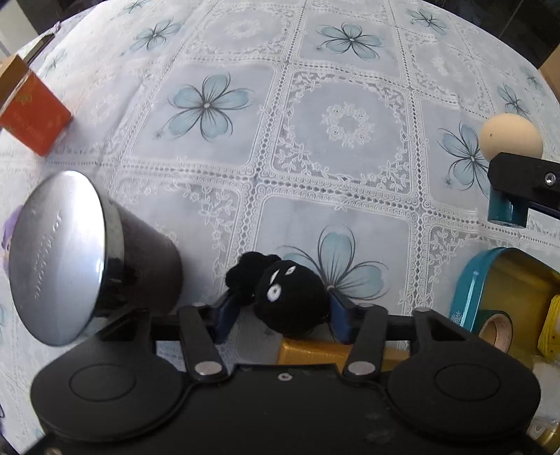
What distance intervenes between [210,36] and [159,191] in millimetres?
201

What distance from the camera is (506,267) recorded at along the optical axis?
16.2 cm

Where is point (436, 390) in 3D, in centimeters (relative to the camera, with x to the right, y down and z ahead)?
(3.7, 3.9, 4.7)

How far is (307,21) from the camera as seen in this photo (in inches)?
9.52

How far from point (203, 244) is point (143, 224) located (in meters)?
0.050

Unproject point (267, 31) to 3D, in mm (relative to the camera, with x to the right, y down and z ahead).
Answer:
(-21, -226, 235)

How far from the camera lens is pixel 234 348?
0.520 feet

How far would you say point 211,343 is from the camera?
72mm

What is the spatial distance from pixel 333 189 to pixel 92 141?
238mm

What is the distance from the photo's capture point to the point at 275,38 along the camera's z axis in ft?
0.758

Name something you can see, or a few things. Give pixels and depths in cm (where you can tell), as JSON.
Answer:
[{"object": "gold block", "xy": [307, 351], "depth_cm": 12.6}, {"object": "orange box", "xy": [31, 114]}, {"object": "black plush", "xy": [288, 300], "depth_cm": 12.1}, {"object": "table", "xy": [335, 167], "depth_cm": 19.1}, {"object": "purple toy", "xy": [9, 230]}, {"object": "dark tin", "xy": [88, 254], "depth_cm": 7.9}]

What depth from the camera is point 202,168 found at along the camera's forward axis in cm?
18.7

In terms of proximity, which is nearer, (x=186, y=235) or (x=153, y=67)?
(x=186, y=235)

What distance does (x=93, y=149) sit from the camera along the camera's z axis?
19.6 centimetres

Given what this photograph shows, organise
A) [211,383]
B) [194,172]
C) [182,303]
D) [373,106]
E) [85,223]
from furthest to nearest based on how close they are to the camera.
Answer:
[373,106]
[194,172]
[182,303]
[85,223]
[211,383]

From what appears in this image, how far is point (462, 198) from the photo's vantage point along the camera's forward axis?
0.187 meters

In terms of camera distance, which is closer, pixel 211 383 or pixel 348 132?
pixel 211 383

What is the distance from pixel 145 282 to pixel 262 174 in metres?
0.112
